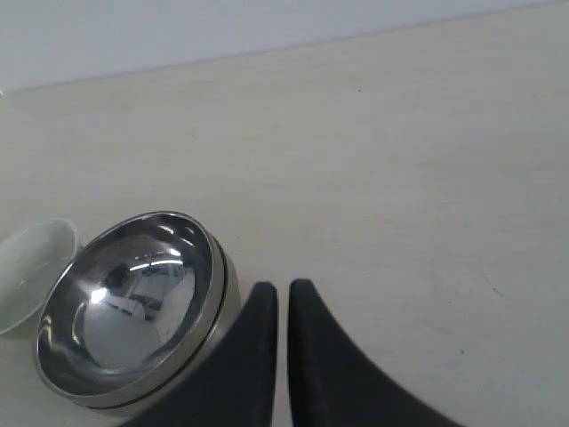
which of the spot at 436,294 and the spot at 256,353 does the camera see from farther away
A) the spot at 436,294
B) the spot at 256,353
A) the spot at 436,294
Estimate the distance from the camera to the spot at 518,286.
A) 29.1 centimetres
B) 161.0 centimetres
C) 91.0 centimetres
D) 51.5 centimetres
A) 29.1 centimetres
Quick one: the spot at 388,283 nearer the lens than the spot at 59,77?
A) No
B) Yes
B) Yes
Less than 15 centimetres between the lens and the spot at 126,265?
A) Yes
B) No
B) No
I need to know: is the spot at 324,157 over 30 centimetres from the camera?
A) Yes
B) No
A) Yes
